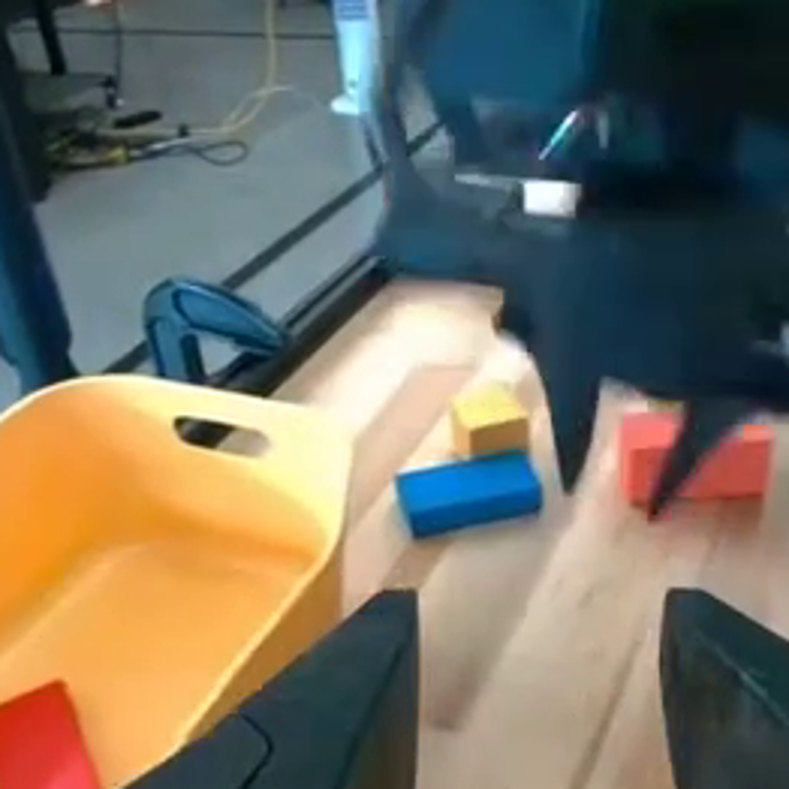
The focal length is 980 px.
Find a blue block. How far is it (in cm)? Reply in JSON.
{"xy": [471, 492], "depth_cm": 42.1}
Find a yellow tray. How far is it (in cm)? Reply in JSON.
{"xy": [103, 555], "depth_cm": 40.9}
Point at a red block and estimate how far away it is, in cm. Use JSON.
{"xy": [37, 757], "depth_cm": 31.5}
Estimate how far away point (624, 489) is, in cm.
43.6
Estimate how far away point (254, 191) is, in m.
3.300
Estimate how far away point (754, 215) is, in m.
0.236
